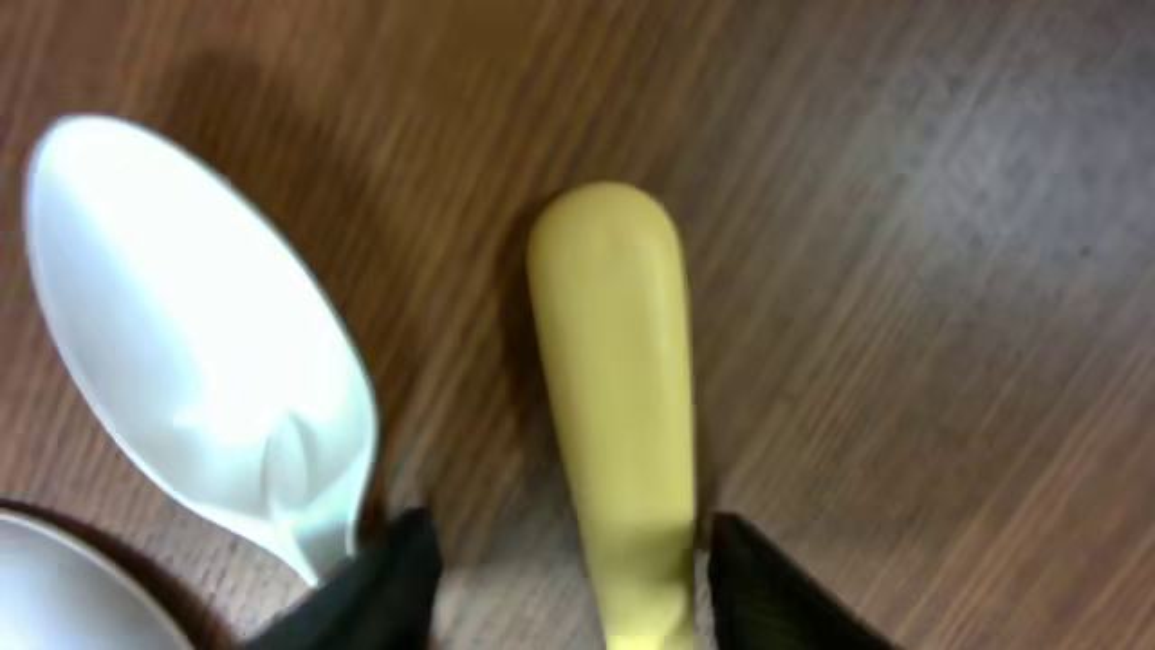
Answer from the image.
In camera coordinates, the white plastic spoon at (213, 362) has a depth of 8.4 cm.
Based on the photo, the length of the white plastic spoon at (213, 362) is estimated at 6.9 cm.
